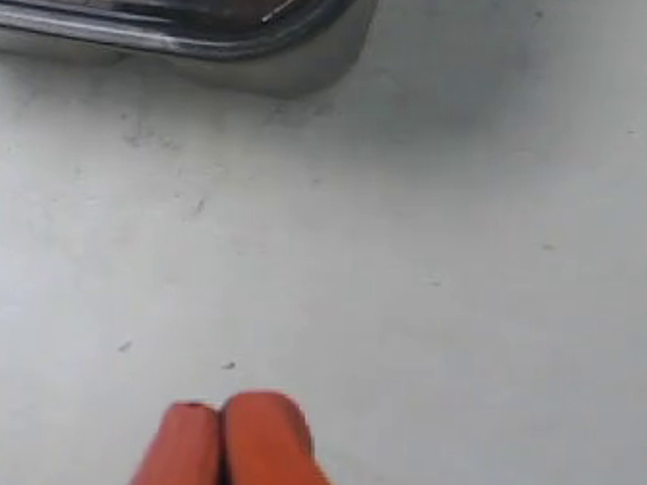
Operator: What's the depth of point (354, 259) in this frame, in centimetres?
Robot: 32.0 cm
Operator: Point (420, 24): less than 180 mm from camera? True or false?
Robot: false
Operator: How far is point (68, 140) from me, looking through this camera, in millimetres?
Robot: 355 mm
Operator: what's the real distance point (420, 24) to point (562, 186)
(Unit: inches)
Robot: 3.0 in
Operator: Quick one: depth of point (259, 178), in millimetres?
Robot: 335 mm
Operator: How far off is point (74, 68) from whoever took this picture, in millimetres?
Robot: 364 mm
